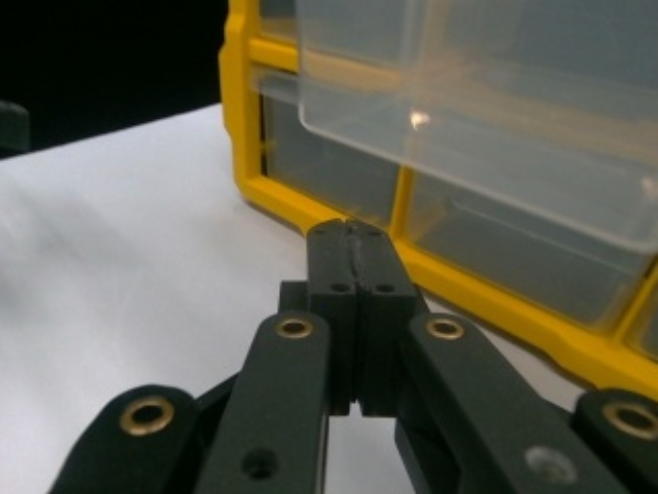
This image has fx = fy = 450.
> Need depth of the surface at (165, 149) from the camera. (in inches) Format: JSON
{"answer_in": 16.6}
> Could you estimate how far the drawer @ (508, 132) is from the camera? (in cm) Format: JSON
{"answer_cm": 18.8}
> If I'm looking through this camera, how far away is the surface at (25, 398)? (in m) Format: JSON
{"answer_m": 0.192}
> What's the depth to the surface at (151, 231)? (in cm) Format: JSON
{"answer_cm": 30.6}
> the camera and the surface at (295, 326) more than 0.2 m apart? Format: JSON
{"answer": false}
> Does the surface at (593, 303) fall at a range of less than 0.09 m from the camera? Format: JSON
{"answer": false}
